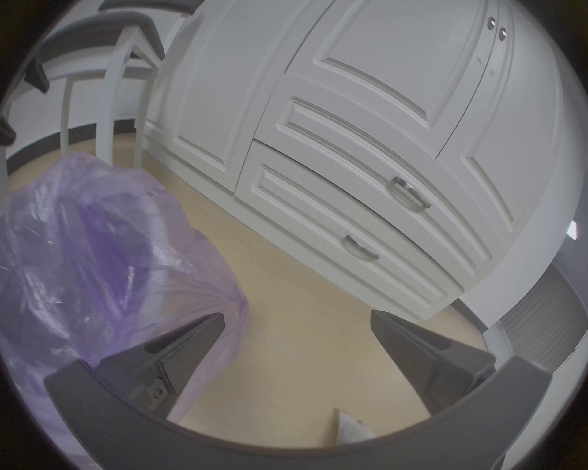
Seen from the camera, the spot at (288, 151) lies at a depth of 36cm.
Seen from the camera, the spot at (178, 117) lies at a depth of 41cm.
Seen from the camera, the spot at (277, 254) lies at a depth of 49cm.
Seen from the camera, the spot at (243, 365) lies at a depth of 23cm.
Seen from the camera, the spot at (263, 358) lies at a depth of 25cm.
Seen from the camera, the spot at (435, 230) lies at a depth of 31cm.
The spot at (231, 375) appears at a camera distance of 21cm.
